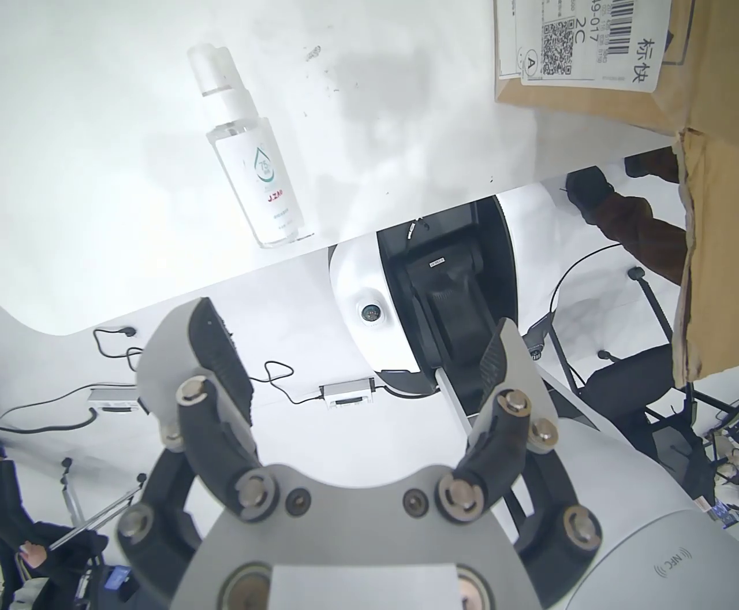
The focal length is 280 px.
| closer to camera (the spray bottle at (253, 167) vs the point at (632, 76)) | The point at (632, 76). |
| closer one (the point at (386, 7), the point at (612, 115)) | The point at (612, 115). |
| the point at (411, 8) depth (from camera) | 0.177 m. |
